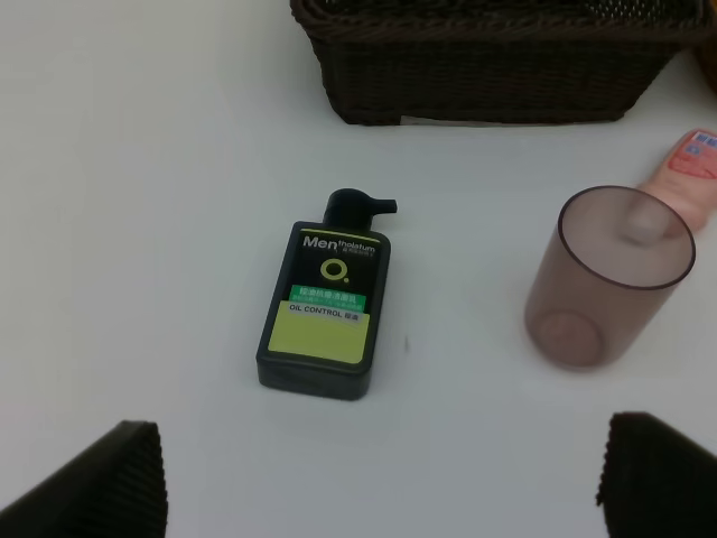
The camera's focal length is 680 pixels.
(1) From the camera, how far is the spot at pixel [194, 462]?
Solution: 367 millimetres
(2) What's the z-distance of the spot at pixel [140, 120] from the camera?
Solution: 517 millimetres
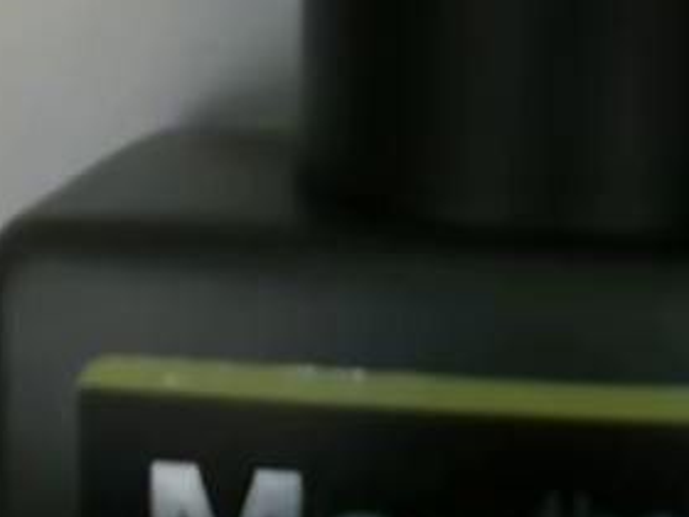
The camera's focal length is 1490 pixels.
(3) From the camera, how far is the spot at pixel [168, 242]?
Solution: 82 millimetres
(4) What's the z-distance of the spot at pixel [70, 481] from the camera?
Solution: 83 millimetres
